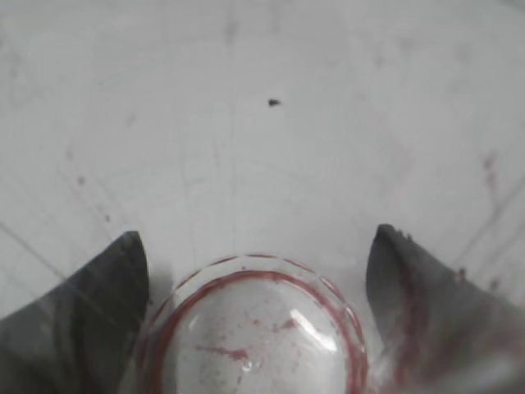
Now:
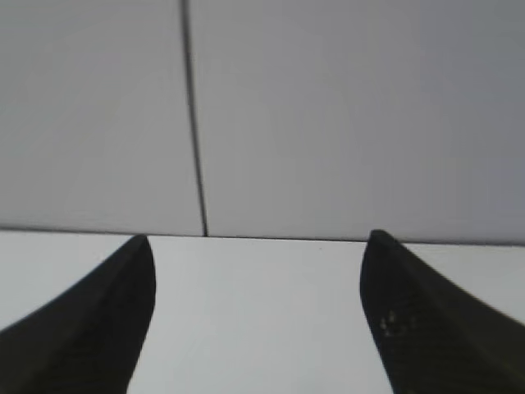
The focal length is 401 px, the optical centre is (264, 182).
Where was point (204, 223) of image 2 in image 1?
out of view
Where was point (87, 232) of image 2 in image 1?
out of view
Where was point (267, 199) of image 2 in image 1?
out of view
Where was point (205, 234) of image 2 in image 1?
out of view
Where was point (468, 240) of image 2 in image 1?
out of view
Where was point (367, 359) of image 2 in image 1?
out of view
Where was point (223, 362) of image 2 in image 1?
[117, 23]
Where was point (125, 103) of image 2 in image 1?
out of view
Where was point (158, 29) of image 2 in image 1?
out of view
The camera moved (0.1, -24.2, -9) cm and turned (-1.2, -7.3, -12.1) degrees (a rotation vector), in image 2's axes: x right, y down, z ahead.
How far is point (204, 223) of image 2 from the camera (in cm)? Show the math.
Match in image 1: out of view, so can't triangulate
Estimated depth ≈ 38.6 cm
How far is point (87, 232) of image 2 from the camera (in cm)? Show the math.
Match in image 1: out of view, so can't triangulate
Estimated depth ≈ 39.5 cm
